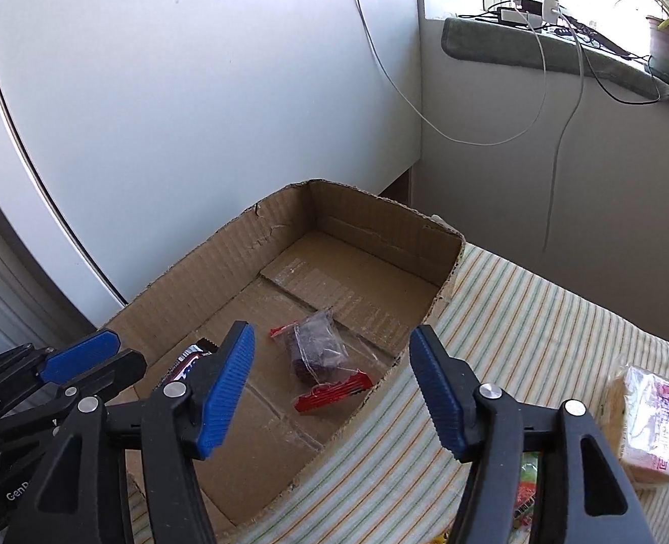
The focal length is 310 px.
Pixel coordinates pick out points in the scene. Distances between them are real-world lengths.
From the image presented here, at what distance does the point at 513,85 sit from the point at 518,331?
0.43 m

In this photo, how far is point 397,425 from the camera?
18.6 cm

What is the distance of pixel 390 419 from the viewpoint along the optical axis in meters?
0.19

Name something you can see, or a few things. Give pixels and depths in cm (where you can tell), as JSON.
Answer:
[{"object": "pale wrapped pastry pack", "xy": [657, 423]}, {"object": "striped cloth", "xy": [530, 314], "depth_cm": 22.1}]

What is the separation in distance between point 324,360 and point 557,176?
20.76 inches

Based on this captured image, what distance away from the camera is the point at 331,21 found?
299 millimetres

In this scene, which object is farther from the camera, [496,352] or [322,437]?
[496,352]

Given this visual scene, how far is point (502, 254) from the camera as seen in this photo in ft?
2.06

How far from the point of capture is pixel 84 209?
19.8cm

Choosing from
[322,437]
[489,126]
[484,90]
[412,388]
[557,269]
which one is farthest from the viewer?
[557,269]

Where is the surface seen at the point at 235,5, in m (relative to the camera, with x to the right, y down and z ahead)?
(-0.096, -0.255, 0.207)

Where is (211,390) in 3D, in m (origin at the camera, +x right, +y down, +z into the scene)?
(-0.033, 0.032, 0.075)

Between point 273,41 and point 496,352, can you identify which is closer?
point 496,352

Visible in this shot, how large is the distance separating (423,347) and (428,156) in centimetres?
61.8

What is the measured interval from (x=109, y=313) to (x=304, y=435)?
8.77 inches

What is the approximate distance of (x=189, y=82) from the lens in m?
0.22

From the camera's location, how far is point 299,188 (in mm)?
282

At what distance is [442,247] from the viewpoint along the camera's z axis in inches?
8.80
